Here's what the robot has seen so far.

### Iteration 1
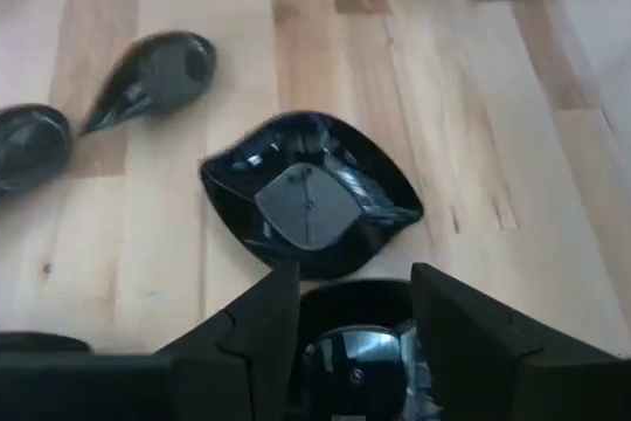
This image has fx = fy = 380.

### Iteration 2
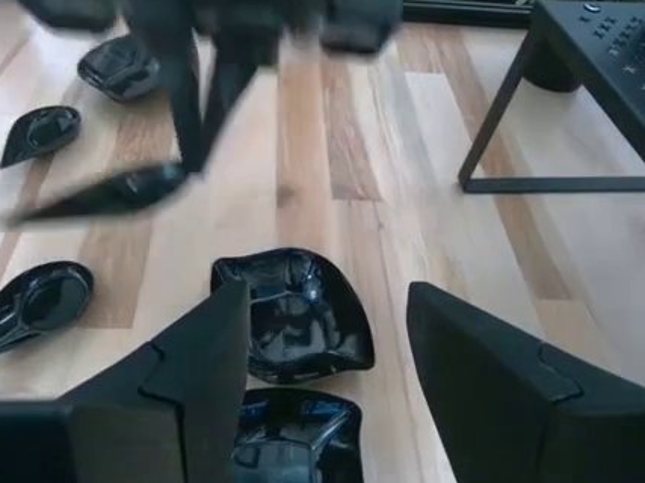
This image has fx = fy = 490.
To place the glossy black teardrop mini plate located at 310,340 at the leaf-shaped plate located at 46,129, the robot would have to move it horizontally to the left in the image.
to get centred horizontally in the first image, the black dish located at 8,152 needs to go right.
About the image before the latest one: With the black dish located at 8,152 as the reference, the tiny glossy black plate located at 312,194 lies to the right in the picture.
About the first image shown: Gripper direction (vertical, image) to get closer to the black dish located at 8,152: up.
